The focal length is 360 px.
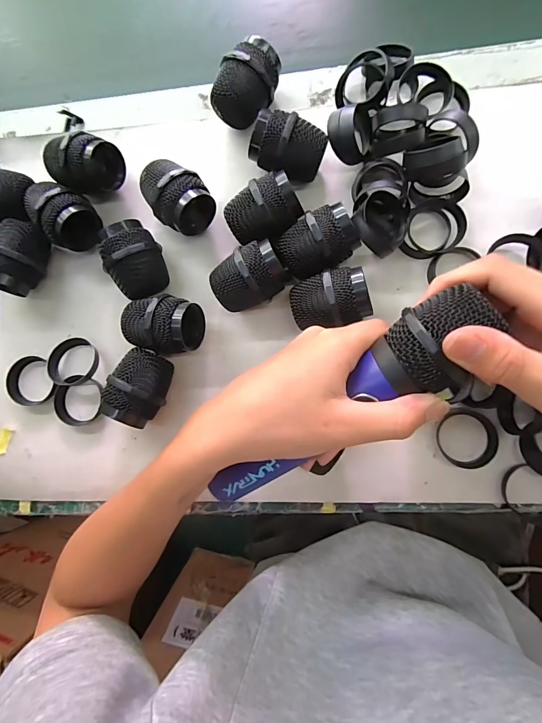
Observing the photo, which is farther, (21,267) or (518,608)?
(518,608)

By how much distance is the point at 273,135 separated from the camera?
0.273 m

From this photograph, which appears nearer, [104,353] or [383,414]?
[383,414]

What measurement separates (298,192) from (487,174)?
0.161m

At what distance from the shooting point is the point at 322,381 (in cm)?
19.2

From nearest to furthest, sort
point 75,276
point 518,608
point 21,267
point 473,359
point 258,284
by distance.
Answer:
point 473,359
point 258,284
point 21,267
point 75,276
point 518,608

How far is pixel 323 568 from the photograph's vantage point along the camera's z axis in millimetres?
344

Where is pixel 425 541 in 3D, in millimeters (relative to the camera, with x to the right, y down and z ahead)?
(161, 186, 385)

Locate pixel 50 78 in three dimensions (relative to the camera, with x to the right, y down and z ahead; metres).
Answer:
(-0.553, -0.711, 0.892)

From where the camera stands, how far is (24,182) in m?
0.322

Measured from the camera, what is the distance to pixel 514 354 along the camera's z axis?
0.540ft

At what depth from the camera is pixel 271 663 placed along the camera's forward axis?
28.3 centimetres

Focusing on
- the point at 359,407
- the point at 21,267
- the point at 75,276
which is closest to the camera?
the point at 359,407

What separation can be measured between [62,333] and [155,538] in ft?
0.673

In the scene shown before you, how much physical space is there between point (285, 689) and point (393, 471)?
177 mm

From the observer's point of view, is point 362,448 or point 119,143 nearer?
point 362,448

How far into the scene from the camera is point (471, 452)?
0.292 meters

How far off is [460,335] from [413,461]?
0.536 feet

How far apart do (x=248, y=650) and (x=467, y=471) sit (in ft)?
0.693

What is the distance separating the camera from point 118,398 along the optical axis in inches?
11.09

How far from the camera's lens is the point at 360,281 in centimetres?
26.4

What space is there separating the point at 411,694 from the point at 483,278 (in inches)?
11.77

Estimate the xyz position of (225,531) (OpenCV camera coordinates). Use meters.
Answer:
(-0.131, 0.489, 1.083)
